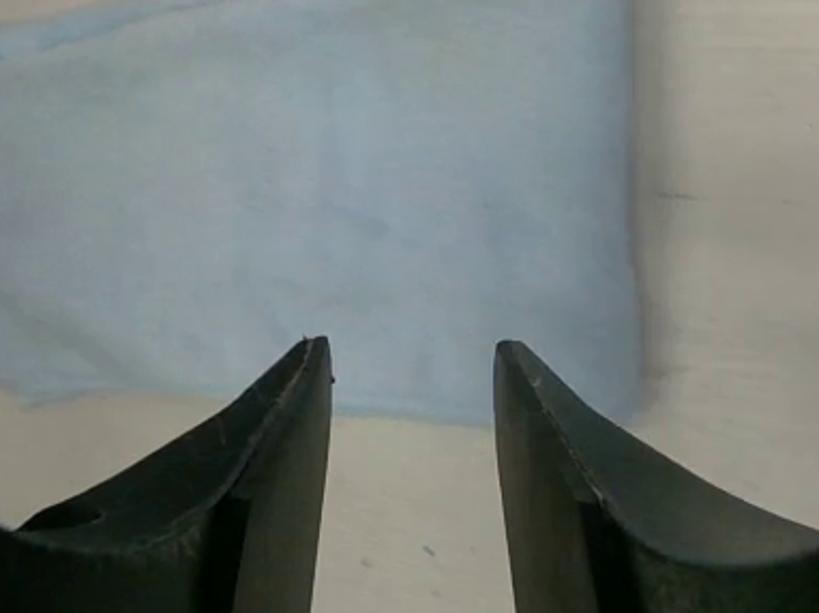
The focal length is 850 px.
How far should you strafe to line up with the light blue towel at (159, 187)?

Around 11.0 cm to the left.

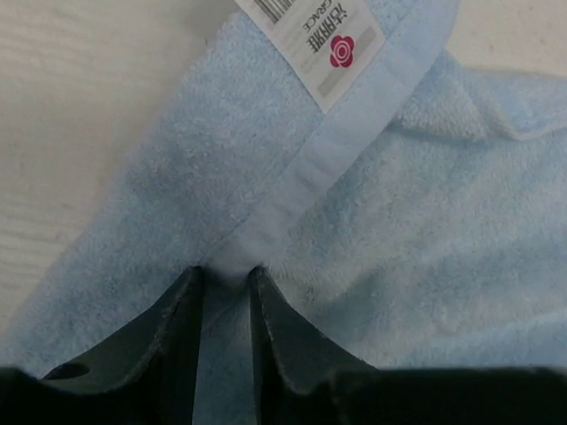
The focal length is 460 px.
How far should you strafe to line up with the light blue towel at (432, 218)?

Around 7.6 cm to the right.

